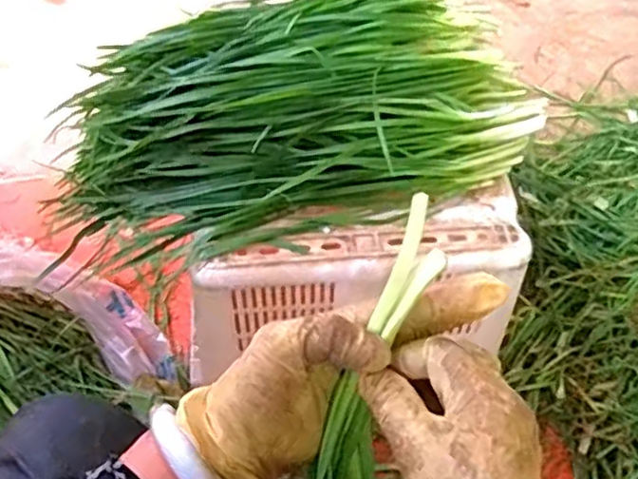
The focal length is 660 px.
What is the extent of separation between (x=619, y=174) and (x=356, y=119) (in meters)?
0.633

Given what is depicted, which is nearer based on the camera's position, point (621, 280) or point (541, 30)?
point (621, 280)

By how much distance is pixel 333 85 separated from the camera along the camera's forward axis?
0.744m

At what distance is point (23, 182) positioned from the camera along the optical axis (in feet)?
3.841

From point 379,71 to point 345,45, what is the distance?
0.193 ft

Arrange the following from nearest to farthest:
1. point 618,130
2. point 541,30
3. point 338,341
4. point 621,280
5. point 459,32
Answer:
point 338,341 → point 459,32 → point 621,280 → point 618,130 → point 541,30

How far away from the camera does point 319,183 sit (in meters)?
0.729

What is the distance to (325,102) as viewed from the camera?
2.444 ft

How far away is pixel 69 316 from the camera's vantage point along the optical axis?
936 mm

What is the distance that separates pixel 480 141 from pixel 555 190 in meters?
0.481

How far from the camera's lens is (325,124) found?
74.7 centimetres

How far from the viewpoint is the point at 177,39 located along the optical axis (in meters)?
0.842

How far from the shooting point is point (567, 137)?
1.293 meters

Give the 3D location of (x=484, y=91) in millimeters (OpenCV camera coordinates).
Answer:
(190, -168, 777)

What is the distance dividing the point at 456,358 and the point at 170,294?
79.6cm

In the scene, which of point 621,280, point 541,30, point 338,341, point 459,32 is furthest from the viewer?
point 541,30

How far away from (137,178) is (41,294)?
1.092 feet

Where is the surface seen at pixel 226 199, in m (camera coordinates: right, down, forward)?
(-0.103, -0.043, 0.742)

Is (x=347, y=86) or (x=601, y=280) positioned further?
(x=601, y=280)

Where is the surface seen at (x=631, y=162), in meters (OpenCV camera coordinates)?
(0.544, -0.131, 1.167)

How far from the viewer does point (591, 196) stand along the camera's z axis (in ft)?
3.749

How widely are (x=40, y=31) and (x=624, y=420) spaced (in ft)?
4.601

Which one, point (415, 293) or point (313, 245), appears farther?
point (313, 245)
